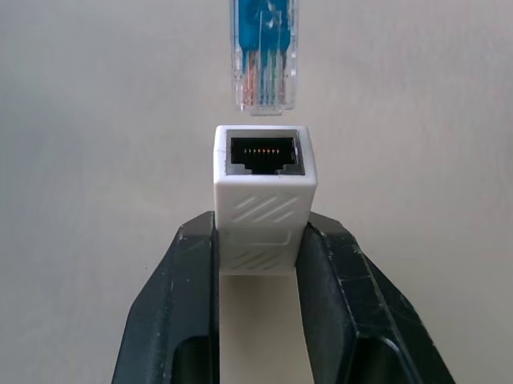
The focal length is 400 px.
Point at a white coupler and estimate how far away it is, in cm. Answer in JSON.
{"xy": [263, 201], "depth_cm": 8.3}
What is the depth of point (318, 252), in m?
0.08
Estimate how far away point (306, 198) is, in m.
0.08
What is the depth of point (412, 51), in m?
0.16
